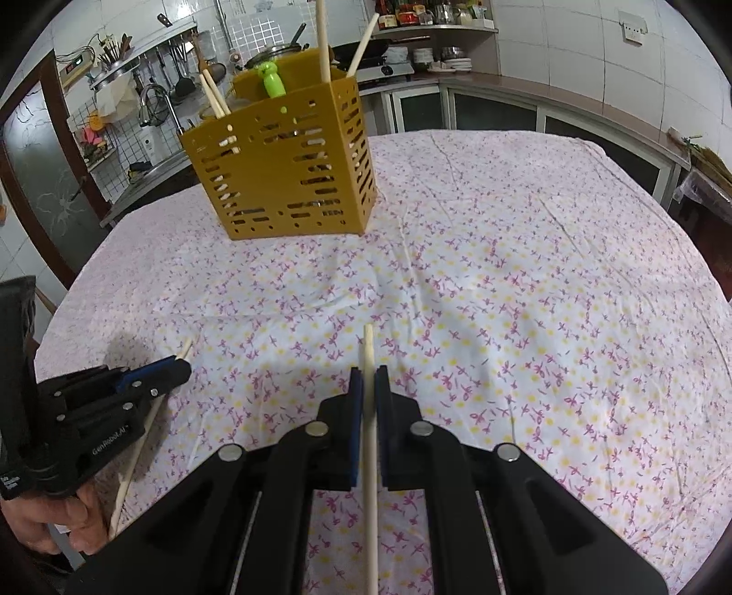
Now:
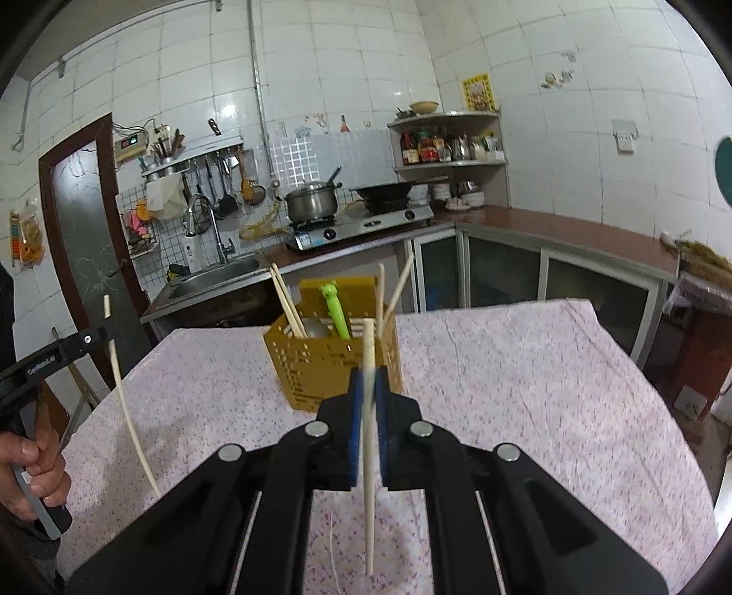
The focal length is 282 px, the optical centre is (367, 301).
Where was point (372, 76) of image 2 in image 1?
out of view
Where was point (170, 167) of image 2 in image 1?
[119, 70]
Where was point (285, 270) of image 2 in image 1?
hidden
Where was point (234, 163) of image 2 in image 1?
[189, 47]
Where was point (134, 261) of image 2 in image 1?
[93, 173]
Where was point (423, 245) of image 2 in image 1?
[403, 99]
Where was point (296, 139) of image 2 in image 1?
[257, 13]
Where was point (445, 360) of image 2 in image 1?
[433, 166]
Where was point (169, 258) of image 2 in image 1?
[129, 159]
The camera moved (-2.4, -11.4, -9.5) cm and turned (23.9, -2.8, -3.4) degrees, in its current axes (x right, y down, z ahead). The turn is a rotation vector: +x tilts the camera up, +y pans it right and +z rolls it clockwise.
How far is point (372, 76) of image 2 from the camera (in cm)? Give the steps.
In image 1: out of view, so can't triangulate
Depth by eye ≈ 145.4 cm
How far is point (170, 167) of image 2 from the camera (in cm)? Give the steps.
In image 1: (119, 70)
Lens distortion: too large to triangulate
Depth by eye ≈ 107.3 cm
